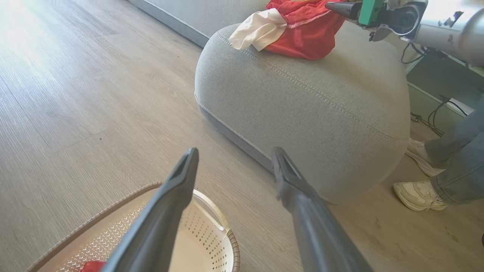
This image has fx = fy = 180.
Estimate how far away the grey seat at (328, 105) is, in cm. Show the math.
True size ≈ 53.1 cm
Opposite edges: (208, 41), (406, 147)
Size in pixels = √((406 − 208)² + (147 − 41)²) = 225 px
Depth = focal length × true size ÷ size in pixels = 180 × 53.1 ÷ 225 = 42.5 cm
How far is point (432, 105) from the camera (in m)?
1.26
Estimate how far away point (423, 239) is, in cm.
62.8
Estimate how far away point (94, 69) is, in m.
0.76
